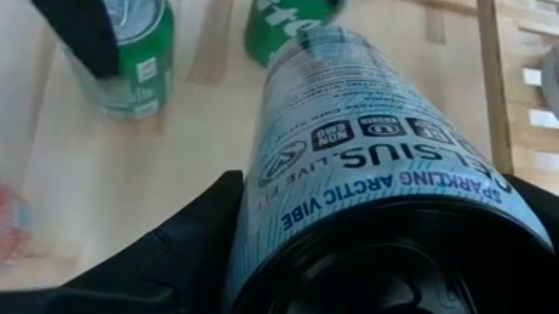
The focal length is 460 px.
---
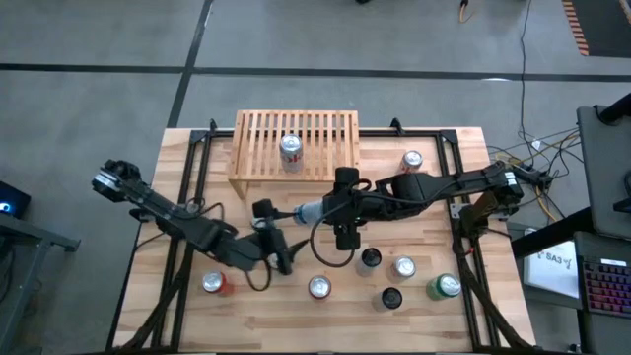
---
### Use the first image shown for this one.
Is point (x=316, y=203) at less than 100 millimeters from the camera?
yes

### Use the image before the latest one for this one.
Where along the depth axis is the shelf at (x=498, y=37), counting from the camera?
around 266 millimeters

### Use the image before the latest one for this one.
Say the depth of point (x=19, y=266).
around 339 millimeters

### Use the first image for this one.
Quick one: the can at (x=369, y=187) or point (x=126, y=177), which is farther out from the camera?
point (x=126, y=177)

